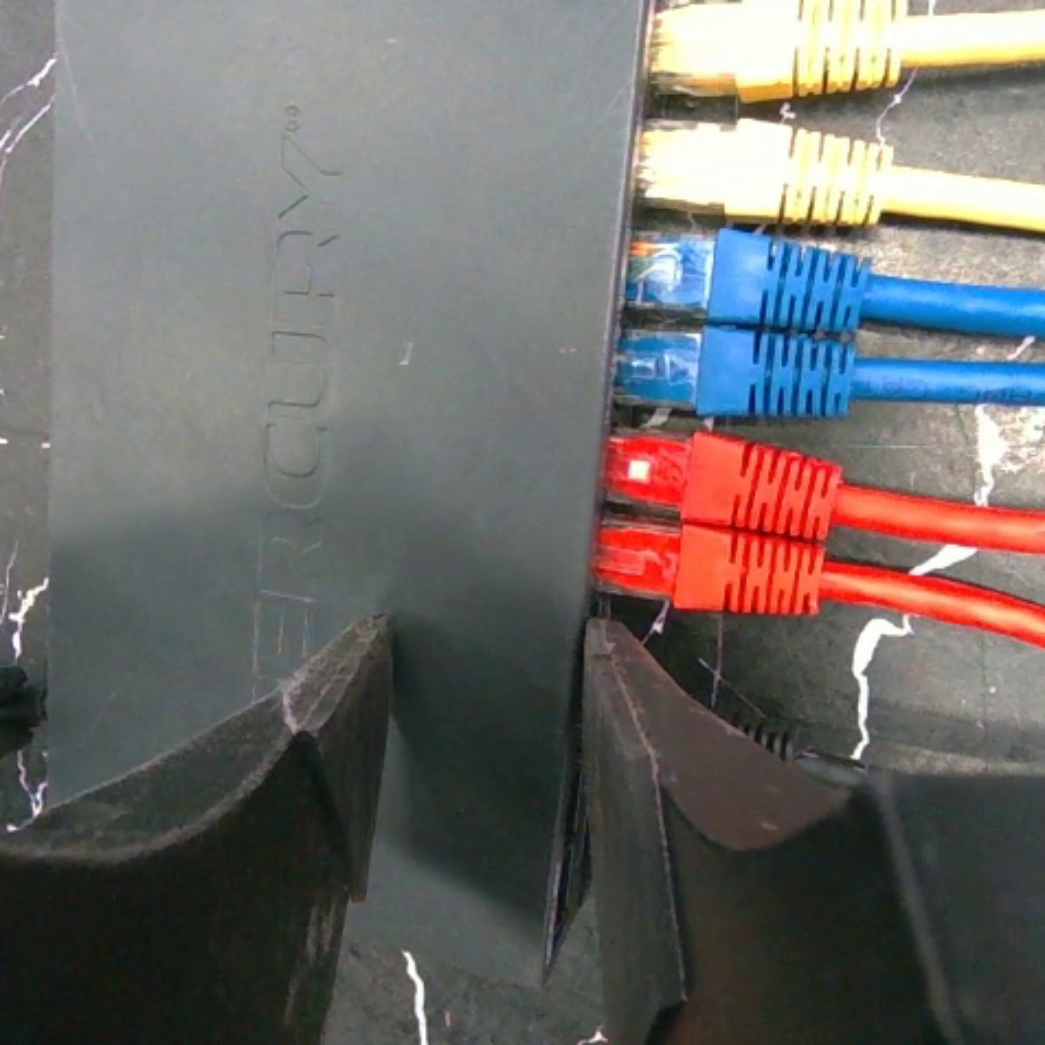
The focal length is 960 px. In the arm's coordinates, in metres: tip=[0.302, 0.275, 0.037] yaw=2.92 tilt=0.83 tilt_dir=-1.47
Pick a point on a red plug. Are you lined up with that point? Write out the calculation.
Red plug: pixel (734, 484)
Going straight down, the gripper lands at: (482, 640)
Error right in the picture ≈ 0.038 m
Error up in the picture ≈ 0.025 m
Picture right, in the arm's axes = (cos(yaw), sin(yaw)) = (cos(2.92), sin(2.92)) = (-0.976, 0.220)
Picture up, in the arm's axes = (-sin(yaw), cos(yaw)) = (-0.220, -0.976)
Move = error right × picture right + error up × picture up = 0.038 × (-0.976, 0.220) + 0.025 × (-0.220, -0.976) = (-0.043, -0.016) m
Target = tip + move = (0.302, 0.275) + (-0.043, -0.016) = (0.259, 0.259) m
Length of the move = √((-0.043)² + (-0.016)²) = 0.046 m
Lined up (within 0.02 m)? 0.046 ≥ 0.02, so no
